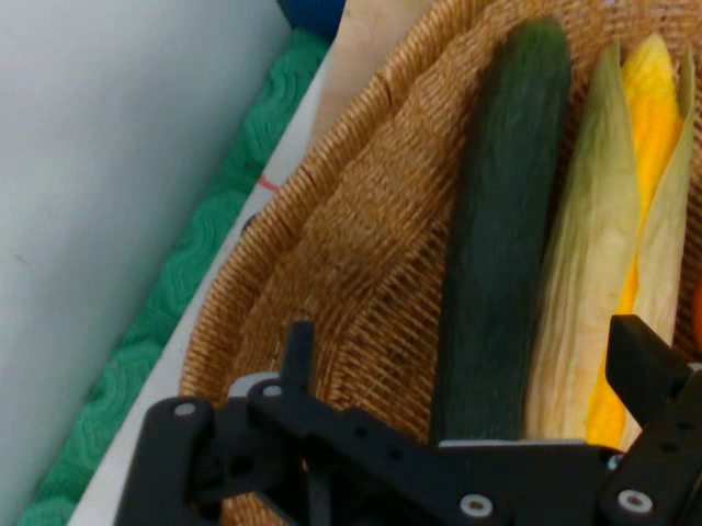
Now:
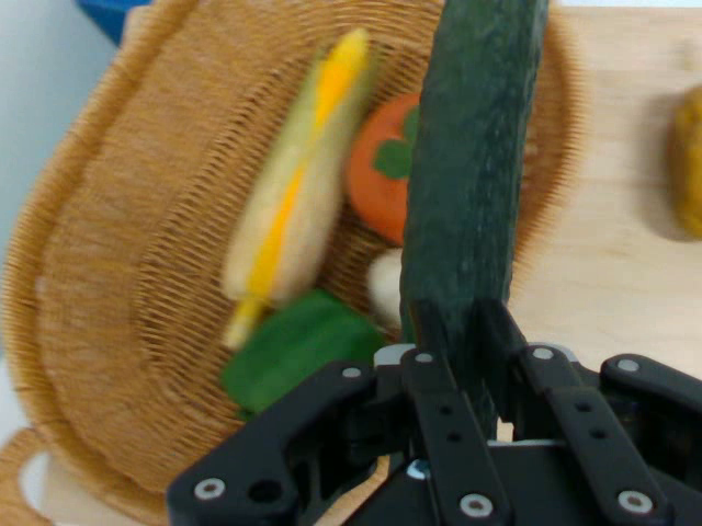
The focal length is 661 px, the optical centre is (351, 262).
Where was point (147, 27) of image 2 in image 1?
[434, 24]
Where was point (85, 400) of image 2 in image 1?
out of view
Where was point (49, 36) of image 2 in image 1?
out of view
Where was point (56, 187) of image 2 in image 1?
[269, 242]
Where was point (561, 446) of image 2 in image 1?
on the gripper
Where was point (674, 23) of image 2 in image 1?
out of view
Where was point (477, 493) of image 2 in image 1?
on the gripper
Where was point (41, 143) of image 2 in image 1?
[176, 105]
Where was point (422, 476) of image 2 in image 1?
on the gripper
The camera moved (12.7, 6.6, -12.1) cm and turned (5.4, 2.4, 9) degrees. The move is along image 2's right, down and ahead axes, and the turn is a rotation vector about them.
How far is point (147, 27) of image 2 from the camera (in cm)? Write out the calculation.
In image 1: (434, 24)
Lens distortion: small
With the camera's turn undone = (434, 24) rotated by (-5.4, -2.4, -9) degrees = (372, 85)
Parallax in x = 372 - 147 = 225 px
Pixels from centre = 372 - 351 = 21 px
Depth = (focal length × move right - pixels from centre × move ahead) / parallax = (661 × 12.7 - 21 × (-12.1)) / 225 = (8394.7 - (-254.1)) / 225 = 8648.8 / 225 = 38.4 cm
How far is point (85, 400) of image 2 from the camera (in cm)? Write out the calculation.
In image 1: out of view, so can't triangulate
Depth ≈ 39.1 cm
